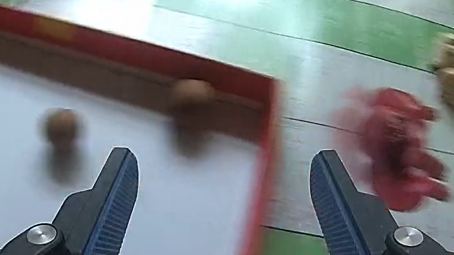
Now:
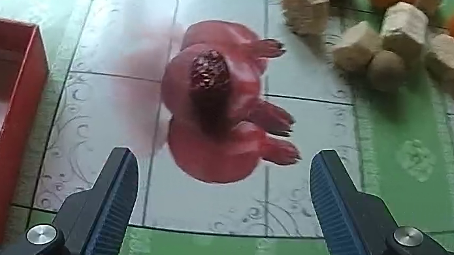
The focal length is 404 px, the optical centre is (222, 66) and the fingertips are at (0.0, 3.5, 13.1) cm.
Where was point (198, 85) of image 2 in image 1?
[390, 138]
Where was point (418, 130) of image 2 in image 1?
out of view
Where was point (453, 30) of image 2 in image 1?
out of view
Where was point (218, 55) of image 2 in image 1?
[403, 117]
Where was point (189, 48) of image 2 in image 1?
[374, 108]
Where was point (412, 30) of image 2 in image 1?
out of view
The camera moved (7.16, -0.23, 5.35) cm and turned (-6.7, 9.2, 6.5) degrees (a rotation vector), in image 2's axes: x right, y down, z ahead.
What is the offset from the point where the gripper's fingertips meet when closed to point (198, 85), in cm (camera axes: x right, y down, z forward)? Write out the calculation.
In image 1: (390, 138)
Lens distortion: too large to triangulate
Depth: about 16.8 cm
Right of the camera = (x - centre x) * depth / focal length = (198 - 222) * 16.8 / 404 = -1.0 cm
Down from the camera = (y - centre y) * depth / focal length = (85 - 66) * 16.8 / 404 = 0.8 cm
Offset = (right, down, depth) - fingertips = (-1.0, 0.8, 16.8) - (0.0, 3.5, 13.1) = (-1.0, -2.7, 3.7) cm
Between the fingers? no
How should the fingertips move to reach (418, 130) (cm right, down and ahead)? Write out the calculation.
In image 1: out of view, so can't triangulate
Depth: about 18.7 cm
Right of the camera: about 10.0 cm
Down from the camera: about 3.3 cm
Offset = (right, down, depth) - fingertips = (10.0, 3.3, 18.7) - (0.0, 3.5, 13.1) = (10.0, -0.2, 5.6) cm
Between the fingers? no
